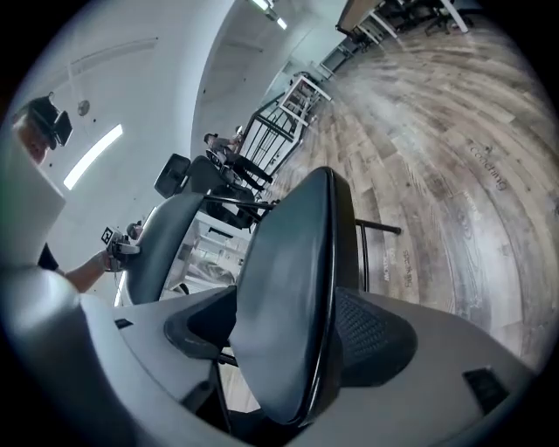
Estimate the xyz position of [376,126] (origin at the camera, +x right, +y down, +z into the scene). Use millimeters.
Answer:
(653, -682, 669)

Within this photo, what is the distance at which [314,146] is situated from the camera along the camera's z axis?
58.28 inches

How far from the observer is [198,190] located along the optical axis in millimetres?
944

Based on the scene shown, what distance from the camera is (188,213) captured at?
40.5cm

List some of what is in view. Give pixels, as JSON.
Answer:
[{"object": "seat", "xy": [288, 263]}]

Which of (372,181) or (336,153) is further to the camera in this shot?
(336,153)

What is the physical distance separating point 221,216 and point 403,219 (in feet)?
3.991

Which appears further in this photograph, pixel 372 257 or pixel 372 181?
pixel 372 181

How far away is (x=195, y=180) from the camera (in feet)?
2.927

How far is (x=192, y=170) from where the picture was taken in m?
0.851

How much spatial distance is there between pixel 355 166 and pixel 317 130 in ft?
4.569

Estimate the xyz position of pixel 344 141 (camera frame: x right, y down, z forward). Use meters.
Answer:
(0.524, -0.700, 0.947)

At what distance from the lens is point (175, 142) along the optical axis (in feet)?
8.300

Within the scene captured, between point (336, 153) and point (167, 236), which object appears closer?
point (167, 236)

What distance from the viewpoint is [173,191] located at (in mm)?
803

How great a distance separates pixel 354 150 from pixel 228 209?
1106mm

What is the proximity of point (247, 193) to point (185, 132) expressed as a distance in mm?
2778

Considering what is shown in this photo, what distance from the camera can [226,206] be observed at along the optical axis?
1.104 metres
